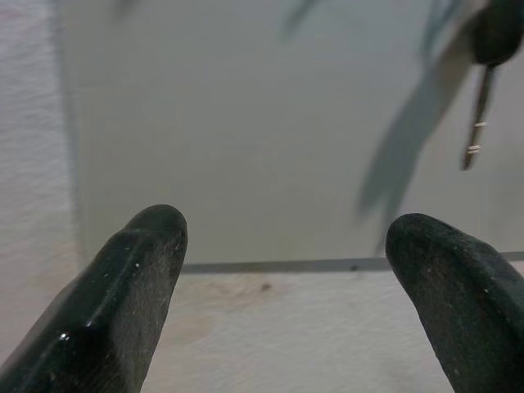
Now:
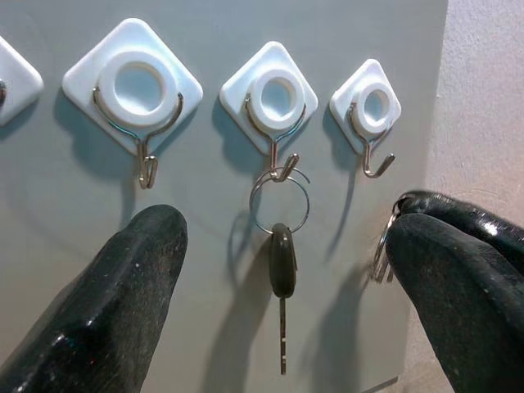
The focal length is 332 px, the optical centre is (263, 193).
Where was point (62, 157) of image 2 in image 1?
out of view
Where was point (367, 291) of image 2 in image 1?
out of view
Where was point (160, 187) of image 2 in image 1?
out of view
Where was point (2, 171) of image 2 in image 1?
out of view
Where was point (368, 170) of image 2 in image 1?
out of view
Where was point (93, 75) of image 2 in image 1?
out of view
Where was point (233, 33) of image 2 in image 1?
out of view
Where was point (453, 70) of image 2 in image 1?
out of view
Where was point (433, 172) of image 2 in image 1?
out of view
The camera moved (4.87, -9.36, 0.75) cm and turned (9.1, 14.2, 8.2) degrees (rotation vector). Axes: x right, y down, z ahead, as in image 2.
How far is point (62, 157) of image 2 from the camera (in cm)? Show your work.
Match in image 1: out of view, so can't triangulate
Depth ≈ 12.6 cm
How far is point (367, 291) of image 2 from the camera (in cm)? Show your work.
Match in image 1: out of view, so can't triangulate
Depth ≈ 21.9 cm
